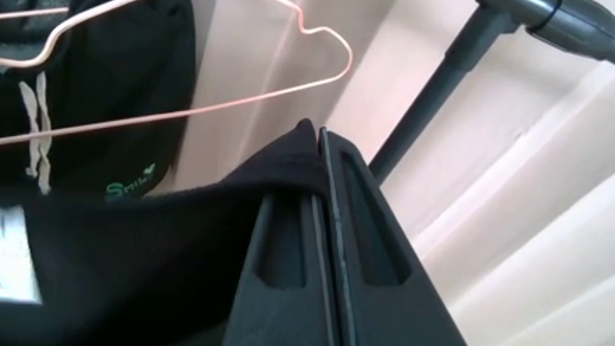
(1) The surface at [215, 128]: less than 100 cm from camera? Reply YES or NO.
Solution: YES
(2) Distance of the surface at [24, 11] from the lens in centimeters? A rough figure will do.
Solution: Somewhere near 40 cm.
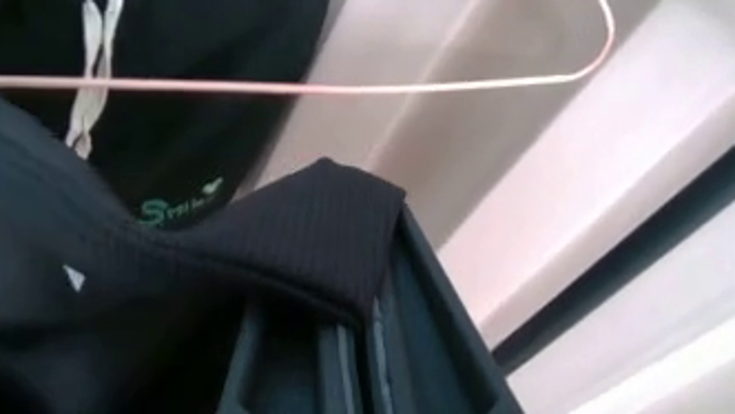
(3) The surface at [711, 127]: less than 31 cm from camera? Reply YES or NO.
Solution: NO
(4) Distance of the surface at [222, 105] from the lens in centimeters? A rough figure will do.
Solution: Somewhere near 58 cm.
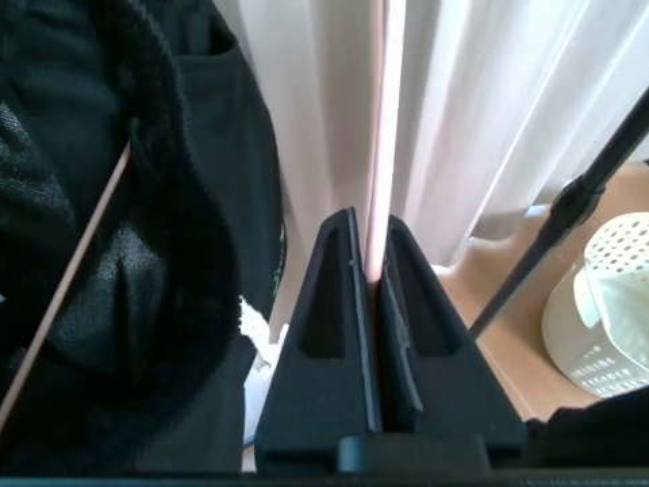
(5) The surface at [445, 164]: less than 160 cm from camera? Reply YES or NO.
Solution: YES
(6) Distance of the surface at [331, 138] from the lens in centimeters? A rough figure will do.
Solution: Somewhere near 66 cm.
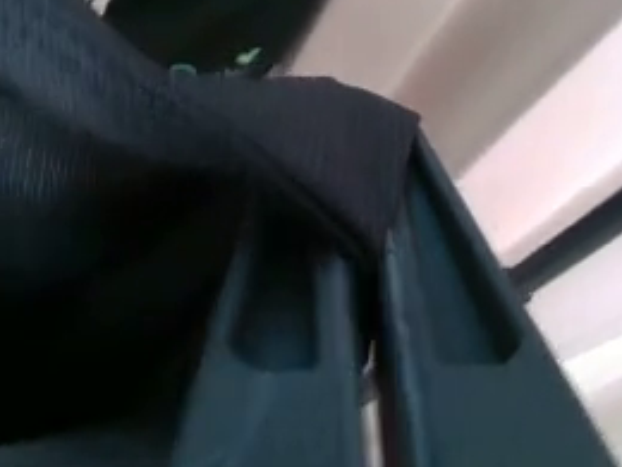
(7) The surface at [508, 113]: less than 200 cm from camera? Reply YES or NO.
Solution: YES
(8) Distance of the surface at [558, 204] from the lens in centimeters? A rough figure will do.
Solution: Somewhere near 75 cm.
